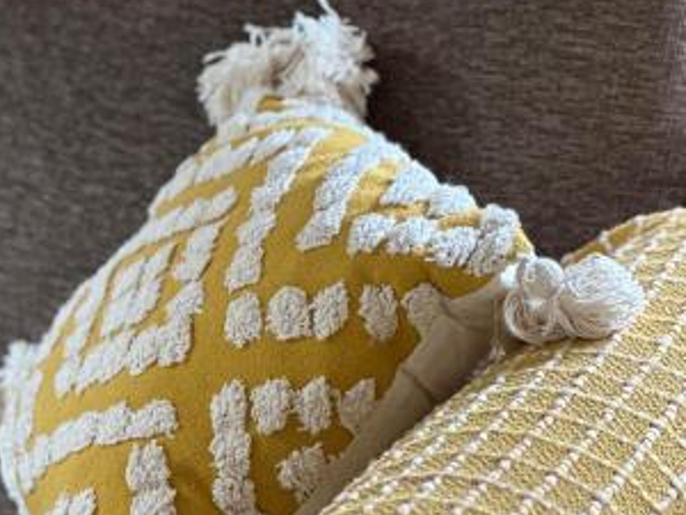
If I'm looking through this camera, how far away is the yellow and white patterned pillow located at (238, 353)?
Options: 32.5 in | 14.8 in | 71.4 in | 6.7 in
71.4 in
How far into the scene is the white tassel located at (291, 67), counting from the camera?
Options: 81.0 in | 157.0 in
81.0 in
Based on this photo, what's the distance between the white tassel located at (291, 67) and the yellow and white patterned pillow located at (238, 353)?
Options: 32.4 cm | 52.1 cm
32.4 cm
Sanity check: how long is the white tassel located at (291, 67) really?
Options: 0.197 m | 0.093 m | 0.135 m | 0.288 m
0.135 m
